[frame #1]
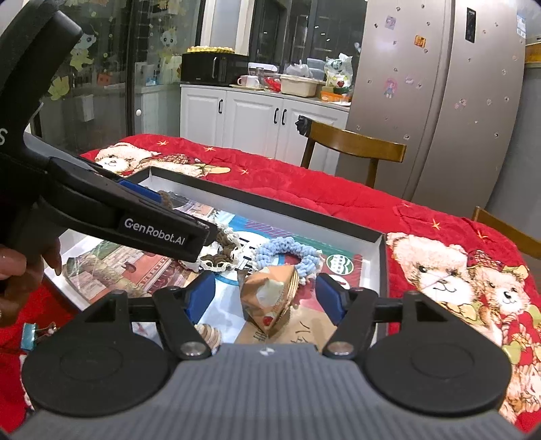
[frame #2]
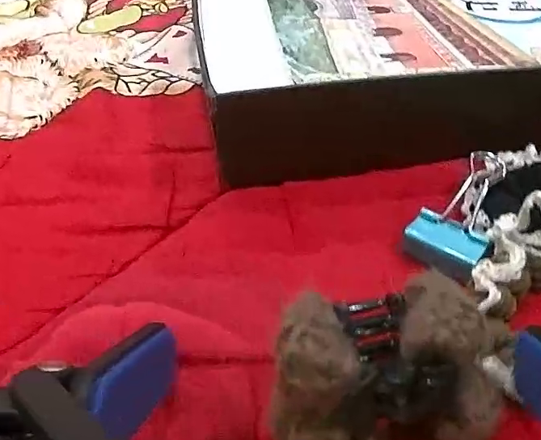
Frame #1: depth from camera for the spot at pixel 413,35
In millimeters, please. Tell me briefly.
About 807 millimetres from the camera.
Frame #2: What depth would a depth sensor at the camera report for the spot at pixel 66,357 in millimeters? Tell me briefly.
173 millimetres from the camera.
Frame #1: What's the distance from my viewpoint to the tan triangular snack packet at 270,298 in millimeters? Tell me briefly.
174 millimetres, roughly.
